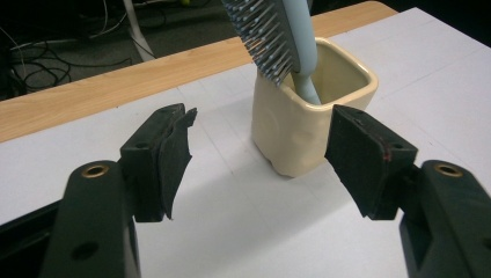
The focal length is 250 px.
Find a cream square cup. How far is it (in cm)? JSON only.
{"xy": [291, 121], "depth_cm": 19.8}
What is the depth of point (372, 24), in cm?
47.1
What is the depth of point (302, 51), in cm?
16.0
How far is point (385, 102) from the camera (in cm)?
34.6
